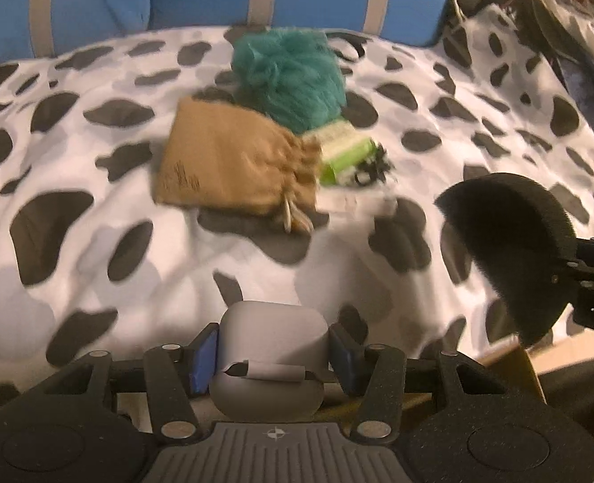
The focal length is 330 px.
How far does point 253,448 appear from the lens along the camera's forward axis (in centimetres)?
5.4

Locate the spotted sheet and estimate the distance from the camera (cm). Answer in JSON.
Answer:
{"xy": [55, 248], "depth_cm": 21.2}

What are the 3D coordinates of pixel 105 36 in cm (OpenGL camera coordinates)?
(-31.8, 35.7, -41.6)

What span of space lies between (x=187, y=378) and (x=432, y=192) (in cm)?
31.0

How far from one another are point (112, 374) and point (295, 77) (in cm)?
27.7

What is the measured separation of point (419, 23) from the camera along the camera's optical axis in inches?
21.67

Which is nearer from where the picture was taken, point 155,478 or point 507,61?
point 155,478

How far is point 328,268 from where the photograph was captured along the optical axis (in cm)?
25.2

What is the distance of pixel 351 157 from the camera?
12.29 inches

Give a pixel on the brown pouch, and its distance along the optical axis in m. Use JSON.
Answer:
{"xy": [233, 159], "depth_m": 0.243}

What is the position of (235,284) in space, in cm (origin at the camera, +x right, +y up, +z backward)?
(-4.2, -3.0, -22.5)

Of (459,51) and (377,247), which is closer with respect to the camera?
(377,247)

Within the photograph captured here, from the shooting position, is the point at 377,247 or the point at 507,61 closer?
the point at 377,247

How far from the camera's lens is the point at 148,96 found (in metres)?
0.346

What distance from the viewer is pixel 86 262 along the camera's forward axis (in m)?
0.209

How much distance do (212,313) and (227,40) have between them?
1.527 feet

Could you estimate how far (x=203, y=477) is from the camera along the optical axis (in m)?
0.045

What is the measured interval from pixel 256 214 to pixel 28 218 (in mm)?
199

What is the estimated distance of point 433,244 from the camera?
0.282m
